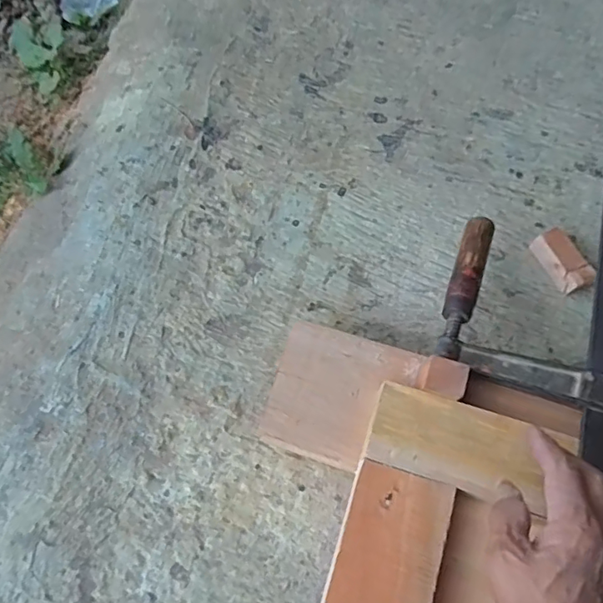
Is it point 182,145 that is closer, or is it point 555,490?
point 555,490

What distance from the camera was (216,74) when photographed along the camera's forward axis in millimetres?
723

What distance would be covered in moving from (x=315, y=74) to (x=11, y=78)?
51.4 centimetres

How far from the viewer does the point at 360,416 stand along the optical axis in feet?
1.61

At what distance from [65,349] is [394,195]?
1.369 ft

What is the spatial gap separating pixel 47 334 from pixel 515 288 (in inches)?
20.56

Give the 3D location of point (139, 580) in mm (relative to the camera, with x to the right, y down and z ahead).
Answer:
(-153, 263, 489)

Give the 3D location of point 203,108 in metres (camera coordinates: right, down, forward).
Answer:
(-0.128, -0.247, 0.699)

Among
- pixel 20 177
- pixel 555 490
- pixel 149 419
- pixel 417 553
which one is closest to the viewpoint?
pixel 555 490

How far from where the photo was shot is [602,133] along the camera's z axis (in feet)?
2.29

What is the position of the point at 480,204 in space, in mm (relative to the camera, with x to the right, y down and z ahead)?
(211, -113, 654)

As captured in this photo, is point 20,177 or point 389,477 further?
point 20,177

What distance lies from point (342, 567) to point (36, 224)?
54.2cm

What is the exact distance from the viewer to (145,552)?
1.639 ft

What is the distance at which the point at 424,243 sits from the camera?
2.072 ft

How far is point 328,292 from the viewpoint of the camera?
1.987 ft

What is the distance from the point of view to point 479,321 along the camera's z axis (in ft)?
1.95

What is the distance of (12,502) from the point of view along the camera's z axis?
1.674 ft

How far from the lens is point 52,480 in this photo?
20.39 inches

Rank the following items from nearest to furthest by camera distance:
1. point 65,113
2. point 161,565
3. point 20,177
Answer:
point 161,565 → point 20,177 → point 65,113

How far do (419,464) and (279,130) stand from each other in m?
0.45

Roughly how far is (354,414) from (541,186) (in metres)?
0.38

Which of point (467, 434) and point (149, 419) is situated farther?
point (149, 419)
